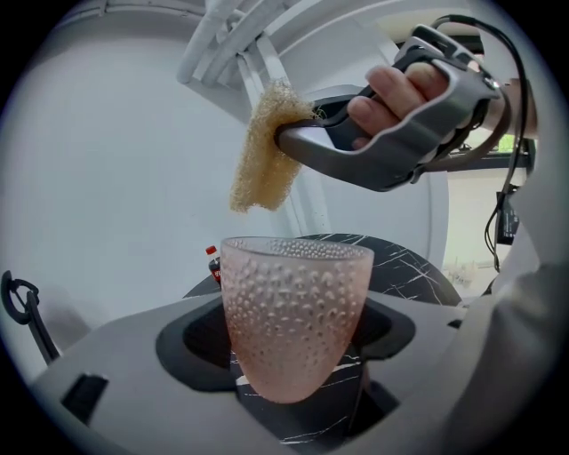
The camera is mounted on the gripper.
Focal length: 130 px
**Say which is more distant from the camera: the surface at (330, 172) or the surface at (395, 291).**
The surface at (395, 291).

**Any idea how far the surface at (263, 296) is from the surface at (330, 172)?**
81 mm.

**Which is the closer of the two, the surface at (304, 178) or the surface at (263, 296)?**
The surface at (263, 296).

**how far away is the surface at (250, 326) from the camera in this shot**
67 mm.

